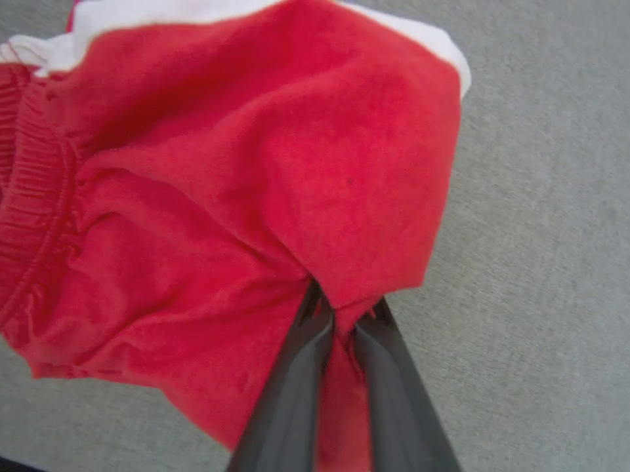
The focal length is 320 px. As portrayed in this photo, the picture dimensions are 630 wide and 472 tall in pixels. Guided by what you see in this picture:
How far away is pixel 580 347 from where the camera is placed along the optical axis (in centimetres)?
18.7

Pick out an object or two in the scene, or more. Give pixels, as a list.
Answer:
- garment (222, 184)

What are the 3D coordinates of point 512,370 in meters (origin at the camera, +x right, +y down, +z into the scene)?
(0.113, 0.078, 0.176)

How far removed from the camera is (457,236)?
0.166m

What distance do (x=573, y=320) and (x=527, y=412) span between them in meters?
0.063

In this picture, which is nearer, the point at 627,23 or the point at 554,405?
the point at 554,405

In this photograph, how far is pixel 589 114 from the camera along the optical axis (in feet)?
0.639

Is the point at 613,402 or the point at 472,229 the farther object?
the point at 613,402

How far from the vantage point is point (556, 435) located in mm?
185

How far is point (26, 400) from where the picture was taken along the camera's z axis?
147mm

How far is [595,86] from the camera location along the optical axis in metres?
0.198

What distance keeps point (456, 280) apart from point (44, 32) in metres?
0.211

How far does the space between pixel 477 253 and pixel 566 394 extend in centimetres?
11.5

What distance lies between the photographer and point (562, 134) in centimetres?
18.7

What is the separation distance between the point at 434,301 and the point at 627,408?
182 mm

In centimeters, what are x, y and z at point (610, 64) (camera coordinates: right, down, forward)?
(21.0, -12.3, 20.5)

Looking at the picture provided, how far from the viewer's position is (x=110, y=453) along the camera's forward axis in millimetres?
154
